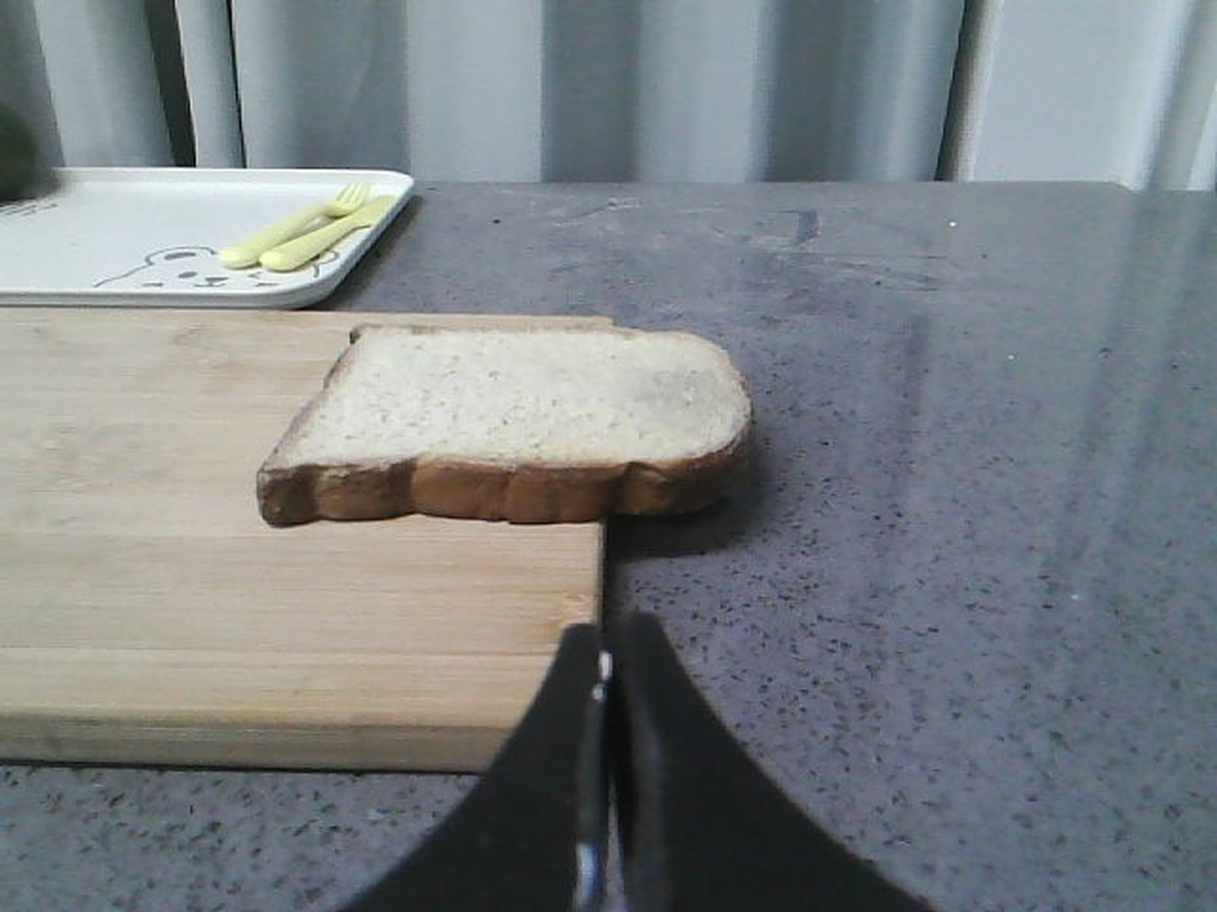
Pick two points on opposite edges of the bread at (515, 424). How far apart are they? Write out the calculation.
Actual size ~ 13.6 cm
Edges: (289, 426), (751, 422)
Size in the image = sqrt((751 - 289)**2 + (426 - 422)**2) = 462 px
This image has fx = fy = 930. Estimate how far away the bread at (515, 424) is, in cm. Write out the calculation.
Distance = focal length * actual size / size in the image = 930 * 13.6 / 462 = 27.4 cm
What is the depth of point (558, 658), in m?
0.102
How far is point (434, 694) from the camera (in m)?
0.201
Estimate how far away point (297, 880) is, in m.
0.181
